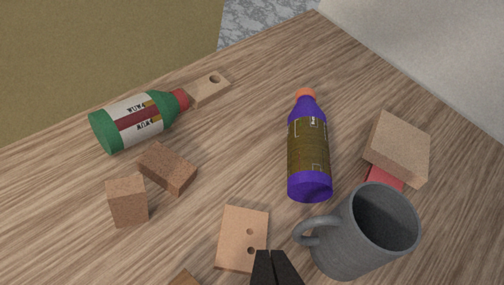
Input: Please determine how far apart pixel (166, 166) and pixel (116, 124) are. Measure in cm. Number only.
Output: 6.9
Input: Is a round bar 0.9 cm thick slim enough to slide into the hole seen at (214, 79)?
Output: yes
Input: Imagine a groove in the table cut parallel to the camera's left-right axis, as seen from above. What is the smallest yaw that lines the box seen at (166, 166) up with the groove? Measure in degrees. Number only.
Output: 31
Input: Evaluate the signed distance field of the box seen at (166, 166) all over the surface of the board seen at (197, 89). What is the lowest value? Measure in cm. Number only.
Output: 8.6
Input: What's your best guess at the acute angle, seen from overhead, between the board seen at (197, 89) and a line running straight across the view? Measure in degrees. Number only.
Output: 46
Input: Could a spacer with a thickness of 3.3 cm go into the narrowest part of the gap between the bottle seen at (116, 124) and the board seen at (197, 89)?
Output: no
